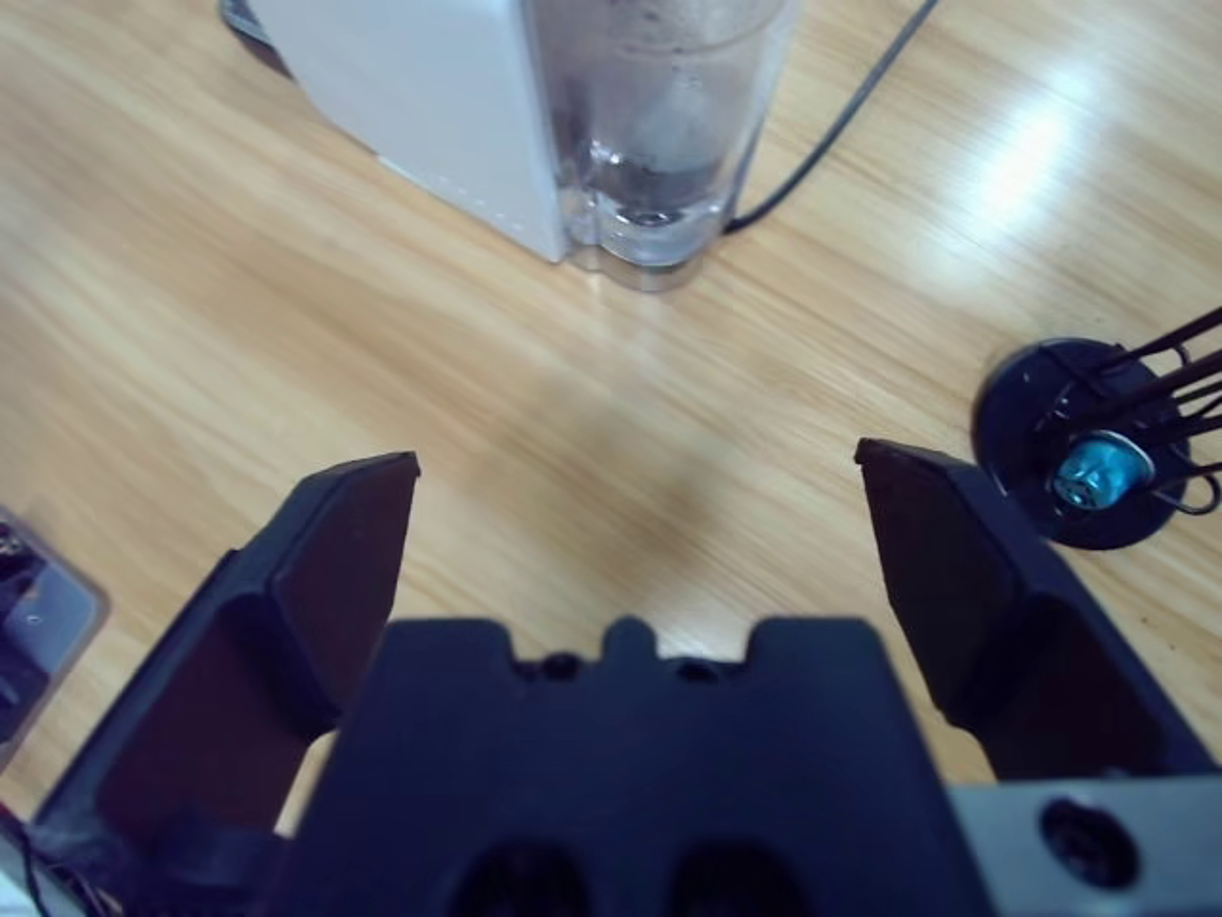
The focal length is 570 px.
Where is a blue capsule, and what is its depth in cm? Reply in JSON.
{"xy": [1093, 469], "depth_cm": 25.2}
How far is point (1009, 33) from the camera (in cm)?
34.1
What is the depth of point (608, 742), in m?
0.047
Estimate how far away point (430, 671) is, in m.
0.054
